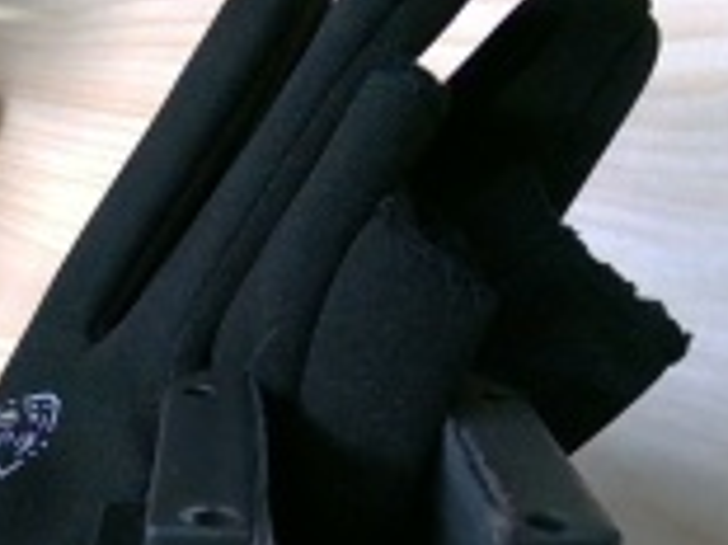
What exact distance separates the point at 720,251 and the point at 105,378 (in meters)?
0.144

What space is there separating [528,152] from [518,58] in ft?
0.034

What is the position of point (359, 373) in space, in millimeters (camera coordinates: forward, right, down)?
(93, -1, 9)

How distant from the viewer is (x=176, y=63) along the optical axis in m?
0.362

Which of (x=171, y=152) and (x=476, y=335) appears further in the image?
(x=171, y=152)

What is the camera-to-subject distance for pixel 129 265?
4.78 inches

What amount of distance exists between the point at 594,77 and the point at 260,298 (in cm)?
4.0

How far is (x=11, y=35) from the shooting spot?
447 millimetres

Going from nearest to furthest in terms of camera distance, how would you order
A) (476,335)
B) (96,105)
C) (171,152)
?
(476,335) < (171,152) < (96,105)

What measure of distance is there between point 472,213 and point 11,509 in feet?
0.211

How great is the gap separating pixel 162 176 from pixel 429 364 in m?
0.046

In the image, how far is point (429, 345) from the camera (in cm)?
9.2

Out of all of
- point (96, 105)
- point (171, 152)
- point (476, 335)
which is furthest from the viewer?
point (96, 105)

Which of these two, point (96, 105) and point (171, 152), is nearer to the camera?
point (171, 152)

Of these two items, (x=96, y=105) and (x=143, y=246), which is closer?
(x=143, y=246)

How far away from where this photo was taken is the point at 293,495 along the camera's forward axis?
0.093 metres

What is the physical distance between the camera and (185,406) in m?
0.092

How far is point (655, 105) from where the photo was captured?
9.61 inches

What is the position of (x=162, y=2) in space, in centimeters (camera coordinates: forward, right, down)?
(38.7, -7.7, -10.1)

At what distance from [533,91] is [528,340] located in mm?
25

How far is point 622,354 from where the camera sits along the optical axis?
106 millimetres

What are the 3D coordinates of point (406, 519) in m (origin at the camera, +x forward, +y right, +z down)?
(0.092, 0.004, 0.022)

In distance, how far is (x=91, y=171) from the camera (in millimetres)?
360
